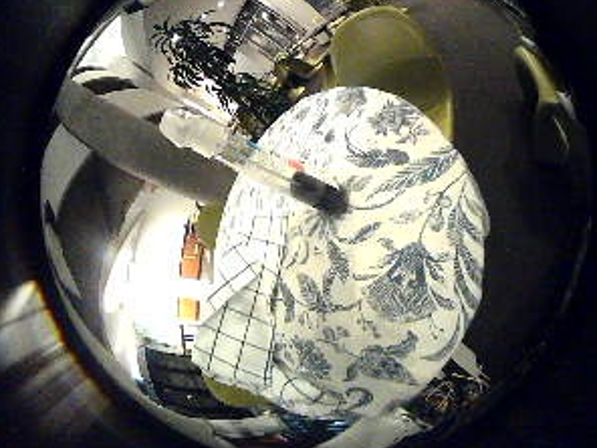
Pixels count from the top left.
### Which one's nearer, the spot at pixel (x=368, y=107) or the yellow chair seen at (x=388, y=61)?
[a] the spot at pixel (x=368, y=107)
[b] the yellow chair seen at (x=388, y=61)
a

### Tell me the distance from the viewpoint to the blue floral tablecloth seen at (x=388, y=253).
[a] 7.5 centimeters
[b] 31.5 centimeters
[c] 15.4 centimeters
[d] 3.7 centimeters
c

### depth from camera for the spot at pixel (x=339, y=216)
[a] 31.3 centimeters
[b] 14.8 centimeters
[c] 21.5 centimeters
c

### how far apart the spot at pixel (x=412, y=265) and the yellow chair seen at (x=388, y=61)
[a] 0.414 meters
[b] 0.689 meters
b

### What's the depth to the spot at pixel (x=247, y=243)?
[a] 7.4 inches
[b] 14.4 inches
b

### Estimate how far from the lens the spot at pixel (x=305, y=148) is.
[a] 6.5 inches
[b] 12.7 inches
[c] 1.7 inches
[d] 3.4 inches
b

